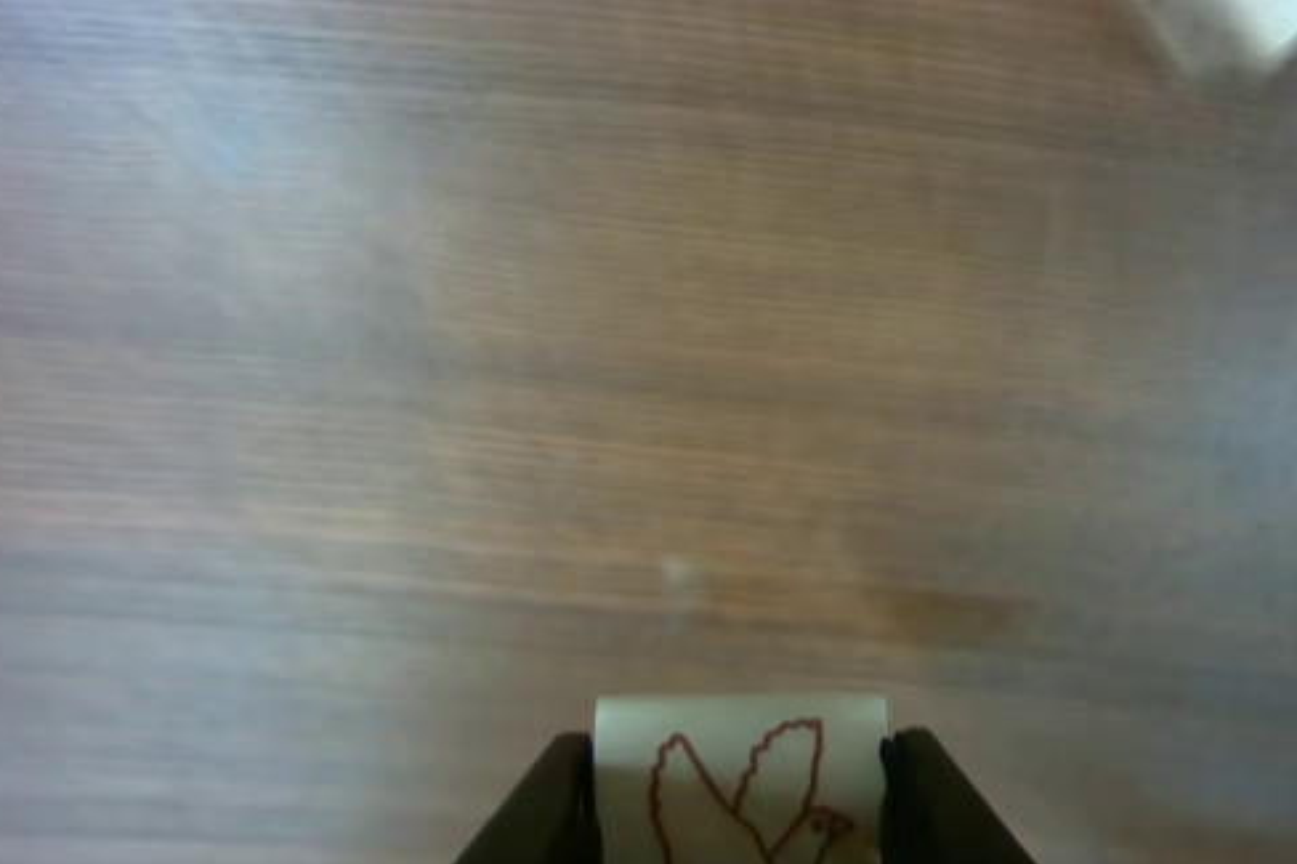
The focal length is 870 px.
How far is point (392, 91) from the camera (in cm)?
16.9
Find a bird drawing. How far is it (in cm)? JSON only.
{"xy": [750, 836], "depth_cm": 8.4}
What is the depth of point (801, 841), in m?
0.084
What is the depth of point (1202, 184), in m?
0.182
